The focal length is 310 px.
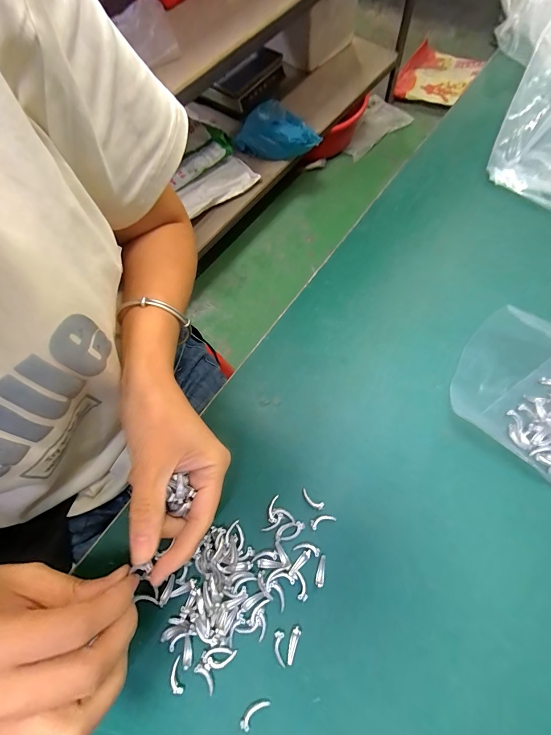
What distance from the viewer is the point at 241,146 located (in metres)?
1.134

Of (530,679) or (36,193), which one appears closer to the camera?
(36,193)

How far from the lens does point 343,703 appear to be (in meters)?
0.205

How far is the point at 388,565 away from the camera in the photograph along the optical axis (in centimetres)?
23.2

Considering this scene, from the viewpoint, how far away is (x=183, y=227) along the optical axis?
319 mm

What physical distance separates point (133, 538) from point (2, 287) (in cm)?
14.9

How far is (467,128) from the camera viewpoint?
0.379 metres

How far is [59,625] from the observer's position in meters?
0.141

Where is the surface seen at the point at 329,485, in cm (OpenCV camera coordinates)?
(4.3, 9.5, 25.1)

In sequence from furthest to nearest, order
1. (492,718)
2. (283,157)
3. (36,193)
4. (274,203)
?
(274,203)
(283,157)
(492,718)
(36,193)

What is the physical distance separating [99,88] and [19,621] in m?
0.282

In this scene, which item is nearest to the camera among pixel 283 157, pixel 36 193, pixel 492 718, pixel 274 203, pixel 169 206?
pixel 36 193

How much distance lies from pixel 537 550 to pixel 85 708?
11.48 inches

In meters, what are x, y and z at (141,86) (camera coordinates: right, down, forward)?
(-0.089, -0.186, 0.207)

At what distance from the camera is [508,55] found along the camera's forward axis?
1.360ft

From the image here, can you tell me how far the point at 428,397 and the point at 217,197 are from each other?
998 millimetres

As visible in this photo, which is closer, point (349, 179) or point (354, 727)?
point (354, 727)

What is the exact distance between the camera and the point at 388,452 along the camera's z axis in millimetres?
256

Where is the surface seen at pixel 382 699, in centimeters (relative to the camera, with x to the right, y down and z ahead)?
(7.0, 21.7, 20.4)

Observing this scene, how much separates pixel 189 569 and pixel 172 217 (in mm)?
306

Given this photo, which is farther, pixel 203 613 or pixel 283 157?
pixel 283 157

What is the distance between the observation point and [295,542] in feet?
0.774

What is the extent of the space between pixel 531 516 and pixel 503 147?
0.381 m
